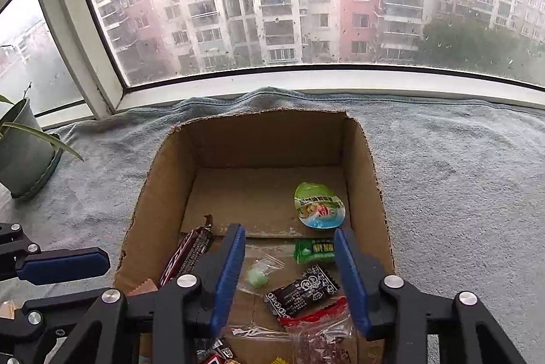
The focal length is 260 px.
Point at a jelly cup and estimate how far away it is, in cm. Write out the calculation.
Location: (320, 205)
Edges: (294, 205), (344, 205)
Apparent size = 344 - 294 = 50 px
Real size ≈ 4.1 cm
Distance from the camera = focal length × real size / apparent size = 260 × 4.1 / 50 = 21.3 cm
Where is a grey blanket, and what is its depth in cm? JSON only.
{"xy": [497, 195], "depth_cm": 21.4}
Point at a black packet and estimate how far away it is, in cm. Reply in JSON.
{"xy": [303, 290], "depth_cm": 17.3}
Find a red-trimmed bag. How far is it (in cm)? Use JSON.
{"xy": [322, 355], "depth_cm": 11.6}
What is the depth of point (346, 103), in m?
0.322
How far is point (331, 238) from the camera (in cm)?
20.4
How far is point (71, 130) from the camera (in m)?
0.352
